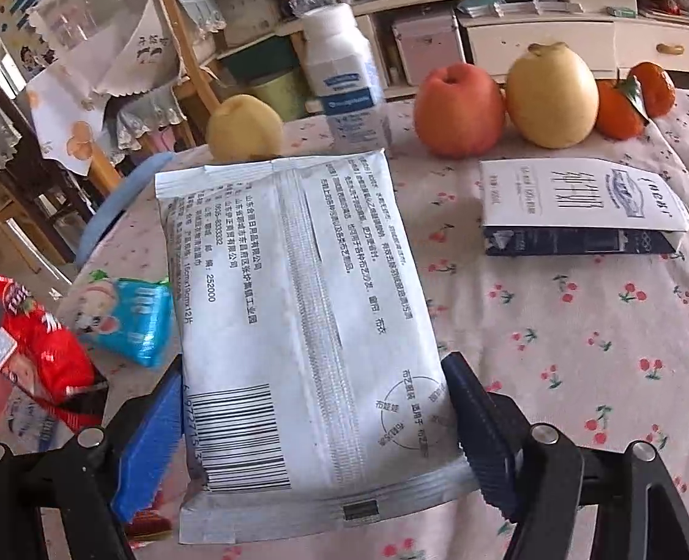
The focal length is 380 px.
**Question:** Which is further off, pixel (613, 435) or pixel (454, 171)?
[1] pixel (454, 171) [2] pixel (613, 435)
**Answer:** [1] pixel (454, 171)

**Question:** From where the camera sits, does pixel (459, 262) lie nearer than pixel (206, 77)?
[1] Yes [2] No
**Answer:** [1] Yes

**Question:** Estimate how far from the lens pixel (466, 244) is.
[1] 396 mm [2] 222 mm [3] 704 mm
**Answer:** [2] 222 mm

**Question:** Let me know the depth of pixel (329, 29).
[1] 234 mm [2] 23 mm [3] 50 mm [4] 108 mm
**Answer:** [1] 234 mm

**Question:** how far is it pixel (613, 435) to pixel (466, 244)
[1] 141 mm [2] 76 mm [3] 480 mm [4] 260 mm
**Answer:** [1] 141 mm

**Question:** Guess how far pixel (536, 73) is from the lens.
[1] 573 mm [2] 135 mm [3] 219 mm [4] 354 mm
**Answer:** [3] 219 mm

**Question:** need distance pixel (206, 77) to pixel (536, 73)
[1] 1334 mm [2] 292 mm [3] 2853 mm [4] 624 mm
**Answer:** [1] 1334 mm

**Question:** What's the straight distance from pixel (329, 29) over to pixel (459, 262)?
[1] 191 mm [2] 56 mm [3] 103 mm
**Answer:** [1] 191 mm

